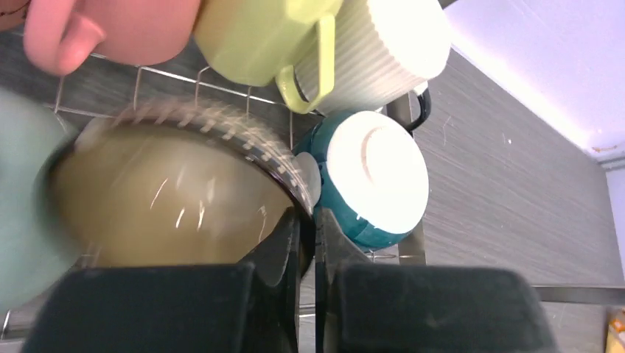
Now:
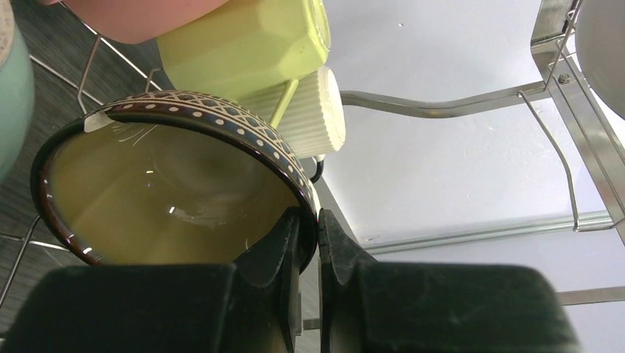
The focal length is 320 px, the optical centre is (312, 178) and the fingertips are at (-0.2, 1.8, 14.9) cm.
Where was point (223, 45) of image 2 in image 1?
[232, 22]
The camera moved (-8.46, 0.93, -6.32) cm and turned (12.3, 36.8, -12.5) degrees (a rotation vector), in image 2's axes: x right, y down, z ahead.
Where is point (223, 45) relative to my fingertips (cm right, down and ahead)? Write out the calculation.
In image 1: (232, 22)
Lens distortion: small
Without the rotation = (232, 22) rotated by (-12.3, -36.8, 12.5) degrees = (3, 10)
Shift in x = 3 - 223 = -220 px
Pixels from centre = 3 - 312 = -309 px
Depth = (focal length × move right - pixels from centre × move ahead) / shift = (320 × (-8.46) - (-309) × (-6.32)) / (-220) = (-2707.2 - 1952.88) / (-220) = -4660.08 / (-220) = 21.2 cm
Right of the camera = (x - centre x) × depth / focal length = (223 - 312) × 21.2 / 320 = -5.9 cm
Down from the camera = (y - centre y) × depth / focal length = (45 - 178) × 21.2 / 320 = -8.8 cm
Offset = (right, down, depth) - fingertips = (-5.9, -8.8, 21.2) - (-0.2, 1.8, 14.9) = (-5.7, -10.6, 6.3) cm
Between the fingers? no
